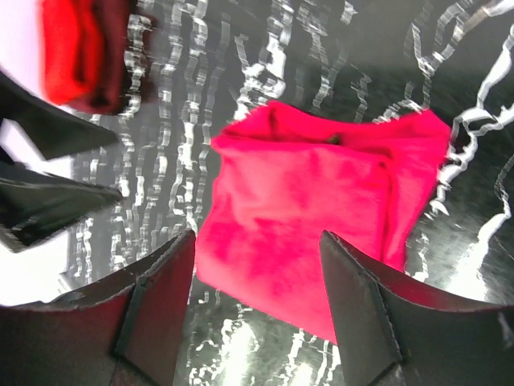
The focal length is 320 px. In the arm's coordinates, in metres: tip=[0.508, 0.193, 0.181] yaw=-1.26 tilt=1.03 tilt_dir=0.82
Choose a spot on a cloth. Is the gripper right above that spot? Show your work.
Cloth: pixel (302, 174)
Going straight down, the gripper lands at: (363, 216)
Error right in the picture ≈ -0.051 m
Error up in the picture ≈ 0.034 m
Picture right, in the arm's axes = (cos(yaw), sin(yaw)) = (cos(-1.26), sin(-1.26)) = (0.306, -0.952)
Picture up, in the arm's axes = (-sin(yaw), cos(yaw)) = (0.952, 0.306)
Move = error right * picture right + error up * picture up = -0.051 * (0.306, -0.952) + 0.034 * (0.952, 0.306) = (0.017, 0.059) m
Goal = tip + move = (0.508, 0.193) + (0.017, 0.059) = (0.525, 0.252) m
Length of the move = sqrt(0.017^2 + 0.059^2) = 0.061 m
Lined up (within 0.02 m)? 0.061 >= 0.02, so no
